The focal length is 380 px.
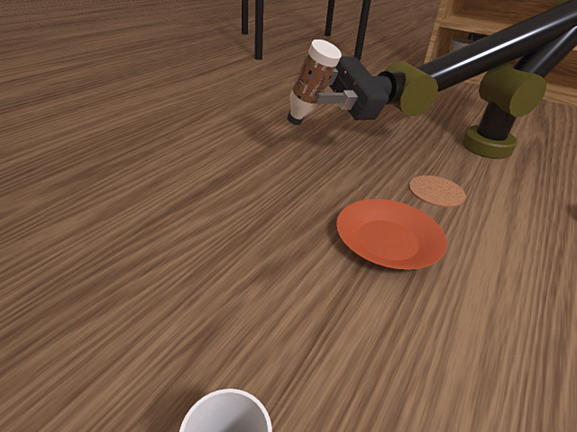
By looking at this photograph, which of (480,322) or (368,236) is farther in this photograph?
(368,236)

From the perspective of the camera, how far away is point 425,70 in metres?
0.764

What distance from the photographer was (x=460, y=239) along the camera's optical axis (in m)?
0.613

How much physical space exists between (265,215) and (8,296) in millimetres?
363

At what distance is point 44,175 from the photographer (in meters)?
0.681

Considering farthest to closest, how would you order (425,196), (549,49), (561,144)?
(561,144)
(549,49)
(425,196)

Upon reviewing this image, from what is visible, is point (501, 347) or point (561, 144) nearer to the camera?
point (501, 347)

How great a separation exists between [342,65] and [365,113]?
10.4cm

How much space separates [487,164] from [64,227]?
83.0 cm

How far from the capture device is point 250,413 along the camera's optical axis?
0.319 m

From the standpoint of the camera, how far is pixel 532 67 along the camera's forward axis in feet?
2.502

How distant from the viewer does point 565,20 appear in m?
0.723

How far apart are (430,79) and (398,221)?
0.320m

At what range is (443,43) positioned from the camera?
1.416 metres

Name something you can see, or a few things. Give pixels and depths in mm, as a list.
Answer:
- plate [391, 234]: 605 mm
- bottle [312, 79]: 624 mm
- coaster [437, 191]: 718 mm

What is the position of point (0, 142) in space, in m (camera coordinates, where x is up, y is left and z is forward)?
(0.149, 0.583, 0.762)

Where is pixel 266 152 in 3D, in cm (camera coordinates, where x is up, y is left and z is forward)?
(13.6, 4.7, 80.4)

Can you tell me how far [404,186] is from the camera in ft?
2.398
